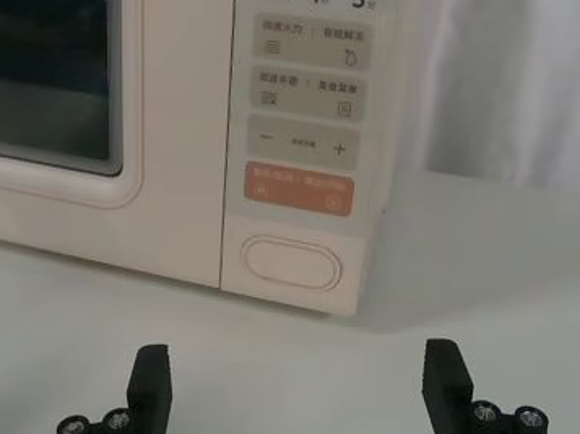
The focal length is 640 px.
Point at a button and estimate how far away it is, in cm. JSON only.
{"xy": [291, 262], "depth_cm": 36.1}
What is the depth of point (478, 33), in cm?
62.3
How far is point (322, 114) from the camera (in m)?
0.324
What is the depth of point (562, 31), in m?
0.604
